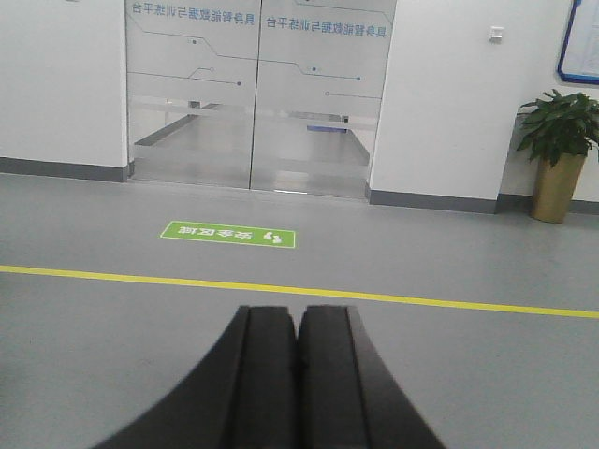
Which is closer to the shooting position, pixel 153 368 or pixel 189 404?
pixel 189 404

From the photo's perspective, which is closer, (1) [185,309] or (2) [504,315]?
(1) [185,309]

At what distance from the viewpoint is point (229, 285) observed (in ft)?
6.774

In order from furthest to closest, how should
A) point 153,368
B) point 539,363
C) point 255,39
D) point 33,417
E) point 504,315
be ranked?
1. point 255,39
2. point 504,315
3. point 539,363
4. point 153,368
5. point 33,417

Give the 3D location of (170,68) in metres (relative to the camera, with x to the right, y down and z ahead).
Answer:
(-0.863, -0.967, 3.261)

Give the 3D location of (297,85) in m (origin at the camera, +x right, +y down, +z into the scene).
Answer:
(0.033, -0.851, 3.272)

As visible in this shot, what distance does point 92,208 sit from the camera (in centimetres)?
285.4

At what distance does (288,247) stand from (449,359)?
3.531ft

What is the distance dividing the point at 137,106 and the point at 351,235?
182.1 centimetres

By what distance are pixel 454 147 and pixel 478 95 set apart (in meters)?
0.384

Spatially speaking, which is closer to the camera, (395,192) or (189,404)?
(189,404)

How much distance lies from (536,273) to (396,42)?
172.6cm

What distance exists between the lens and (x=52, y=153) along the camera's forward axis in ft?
11.001

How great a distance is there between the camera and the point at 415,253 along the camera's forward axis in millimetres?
2625

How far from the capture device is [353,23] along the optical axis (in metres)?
3.156

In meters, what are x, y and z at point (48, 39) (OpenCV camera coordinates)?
(-1.668, -1.129, 3.142)

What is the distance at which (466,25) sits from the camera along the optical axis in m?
3.113

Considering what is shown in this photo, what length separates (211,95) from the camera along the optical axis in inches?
130.11

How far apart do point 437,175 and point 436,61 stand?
804 mm

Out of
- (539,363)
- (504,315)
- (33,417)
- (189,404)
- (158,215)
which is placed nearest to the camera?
(189,404)

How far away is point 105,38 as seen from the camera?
10.301ft

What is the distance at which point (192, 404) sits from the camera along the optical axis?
0.299ft

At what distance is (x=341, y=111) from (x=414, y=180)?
0.739 metres
